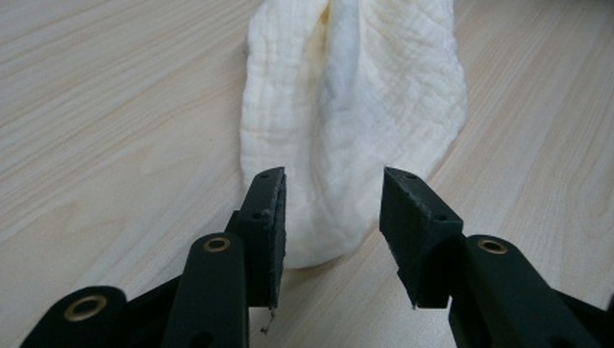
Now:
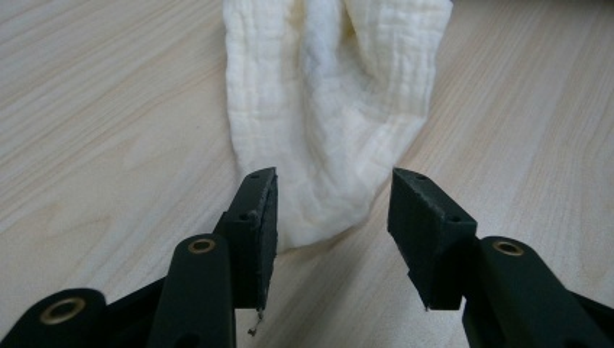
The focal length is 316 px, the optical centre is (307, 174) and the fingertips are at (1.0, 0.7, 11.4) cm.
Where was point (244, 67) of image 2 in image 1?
[261, 89]
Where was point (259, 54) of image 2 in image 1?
[277, 79]
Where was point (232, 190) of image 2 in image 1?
[239, 201]
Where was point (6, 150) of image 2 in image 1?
[31, 150]
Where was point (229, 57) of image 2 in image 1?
[248, 78]
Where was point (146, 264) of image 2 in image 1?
[157, 265]
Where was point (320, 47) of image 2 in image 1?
[338, 81]
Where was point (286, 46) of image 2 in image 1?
[302, 74]
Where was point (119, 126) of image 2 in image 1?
[138, 134]
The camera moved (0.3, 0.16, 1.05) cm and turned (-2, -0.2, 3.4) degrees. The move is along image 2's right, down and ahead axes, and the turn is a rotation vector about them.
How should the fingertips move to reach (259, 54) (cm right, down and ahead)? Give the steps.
Match in image 1: (277, 79)
Lens distortion: small, but the point shifts too little to triangulate reliably
Depth by eye ≈ 15.3 cm
Right of the camera = (x − centre x) × depth / focal length = (259 − 307) × 15.3 / 316 = -2.3 cm
Down from the camera = (y − centre y) × depth / focal length = (54 − 174) × 15.3 / 316 = -5.8 cm
Offset = (right, down, depth) − fingertips = (-2.3, -5.8, 15.3) − (1.0, 0.7, 11.4) = (-3.3, -6.5, 3.9) cm
Between the fingers? no
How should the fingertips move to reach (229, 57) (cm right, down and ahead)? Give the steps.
Match in image 1: (248, 78)
Lens distortion: small, but the point shifts too little to triangulate reliably
Depth by eye ≈ 15.2 cm
Right of the camera = (x − centre x) × depth / focal length = (229 − 307) × 15.2 / 316 = -3.8 cm
Down from the camera = (y − centre y) × depth / focal length = (57 − 174) × 15.2 / 316 = -5.6 cm
Offset = (right, down, depth) − fingertips = (-3.8, -5.6, 15.2) − (1.0, 0.7, 11.4) = (-4.8, -6.3, 3.8) cm
Between the fingers? no
